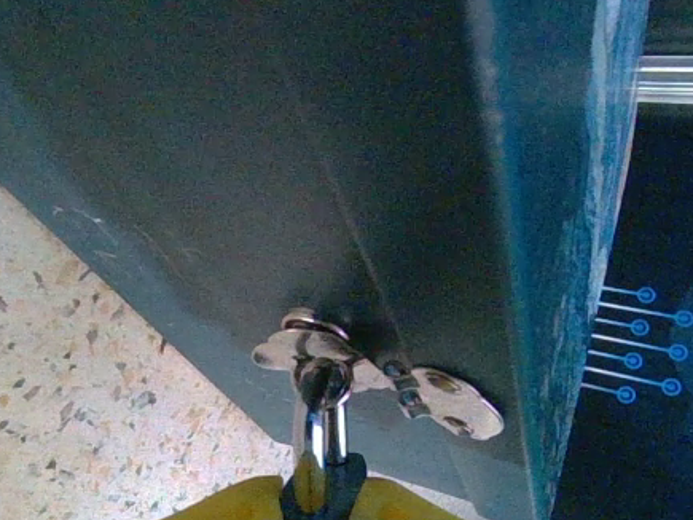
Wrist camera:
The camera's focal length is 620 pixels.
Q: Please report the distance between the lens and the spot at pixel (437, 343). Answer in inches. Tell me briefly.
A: The spot at pixel (437, 343) appears at a camera distance of 3.0 in.
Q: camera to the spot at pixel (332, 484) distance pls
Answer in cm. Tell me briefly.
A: In camera coordinates, the spot at pixel (332, 484) has a depth of 8.1 cm.
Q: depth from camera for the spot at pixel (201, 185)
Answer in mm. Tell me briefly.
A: The distance between the lens and the spot at pixel (201, 185) is 65 mm.
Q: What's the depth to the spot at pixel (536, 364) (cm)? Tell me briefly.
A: The spot at pixel (536, 364) is at a depth of 7.5 cm.
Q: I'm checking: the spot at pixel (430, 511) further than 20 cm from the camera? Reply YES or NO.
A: NO
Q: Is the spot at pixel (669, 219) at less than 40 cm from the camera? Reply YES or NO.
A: NO
